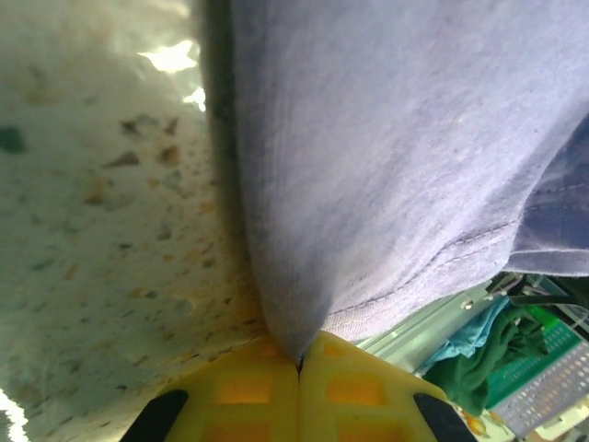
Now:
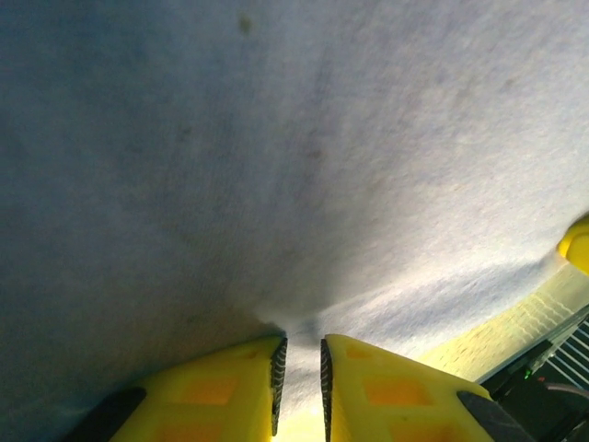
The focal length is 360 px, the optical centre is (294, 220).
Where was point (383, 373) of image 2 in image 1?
on the gripper
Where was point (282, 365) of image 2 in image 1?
moved
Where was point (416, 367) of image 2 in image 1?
on the gripper
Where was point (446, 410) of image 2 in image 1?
on the gripper
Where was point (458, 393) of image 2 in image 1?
on the gripper
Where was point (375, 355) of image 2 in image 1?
on the gripper
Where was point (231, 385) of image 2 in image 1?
on the gripper
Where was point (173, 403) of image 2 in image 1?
on the gripper
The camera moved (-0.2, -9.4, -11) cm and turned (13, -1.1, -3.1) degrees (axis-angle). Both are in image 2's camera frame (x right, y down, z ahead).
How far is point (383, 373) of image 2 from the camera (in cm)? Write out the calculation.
Same point in image 1: it moves with the camera, so can't triangulate
Depth ~ 7.0 cm
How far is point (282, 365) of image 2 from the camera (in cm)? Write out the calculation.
Same point in image 1: it moved, so can't triangulate
Depth ~ 9.1 cm
